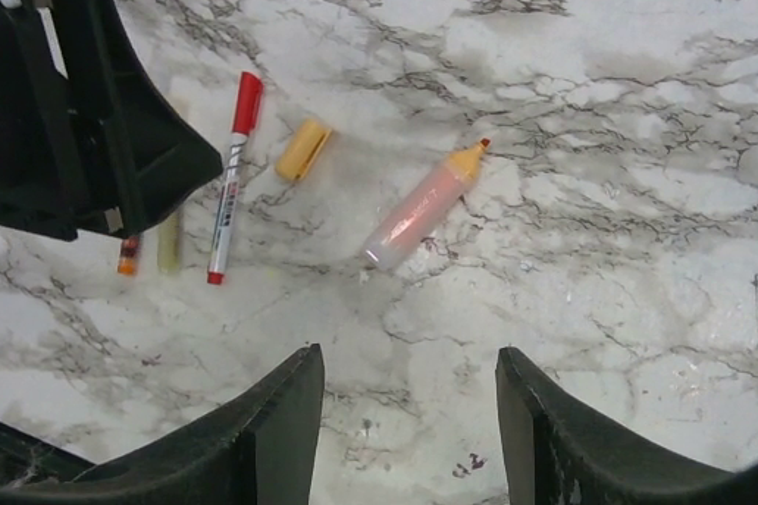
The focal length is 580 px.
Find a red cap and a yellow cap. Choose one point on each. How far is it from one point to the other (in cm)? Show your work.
Red cap: pixel (251, 85), depth ≈ 37.7 cm
Yellow cap: pixel (306, 143), depth ≈ 35.8 cm
Difference across the image ≈ 5.9 cm
Depth difference = 37.7 - 35.8 = 1.9 cm
Straight-line distance = √(difference across the image² + depth difference²) = √(5.9² + 1.9²) = 6.2 cm
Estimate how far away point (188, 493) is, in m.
0.07
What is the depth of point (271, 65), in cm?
38.7
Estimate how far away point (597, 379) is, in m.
0.34
